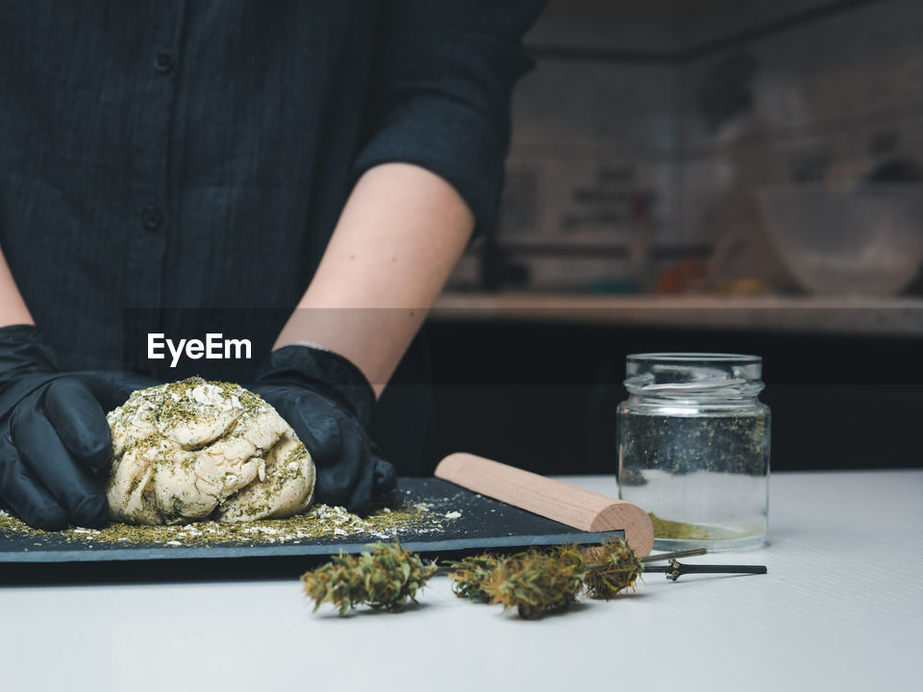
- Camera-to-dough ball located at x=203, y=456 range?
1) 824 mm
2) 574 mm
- 1
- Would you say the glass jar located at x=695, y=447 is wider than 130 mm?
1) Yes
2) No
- 2
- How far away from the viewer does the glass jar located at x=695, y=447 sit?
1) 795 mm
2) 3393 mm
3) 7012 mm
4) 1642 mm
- 1
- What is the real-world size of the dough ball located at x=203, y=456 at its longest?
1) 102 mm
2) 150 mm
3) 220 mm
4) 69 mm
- 1
